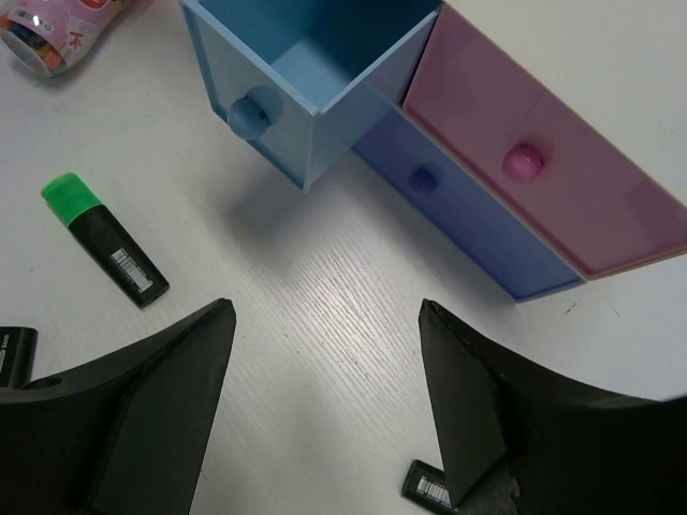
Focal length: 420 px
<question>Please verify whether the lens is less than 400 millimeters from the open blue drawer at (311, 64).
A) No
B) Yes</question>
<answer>B)</answer>
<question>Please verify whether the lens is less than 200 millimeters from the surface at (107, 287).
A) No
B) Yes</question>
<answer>A)</answer>
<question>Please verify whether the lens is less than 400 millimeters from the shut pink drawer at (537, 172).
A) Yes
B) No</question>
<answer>A)</answer>
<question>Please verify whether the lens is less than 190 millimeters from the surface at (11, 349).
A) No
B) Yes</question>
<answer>A)</answer>
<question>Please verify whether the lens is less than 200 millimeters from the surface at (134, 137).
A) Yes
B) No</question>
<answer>B)</answer>
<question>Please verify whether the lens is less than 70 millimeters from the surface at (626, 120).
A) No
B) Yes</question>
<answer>A)</answer>
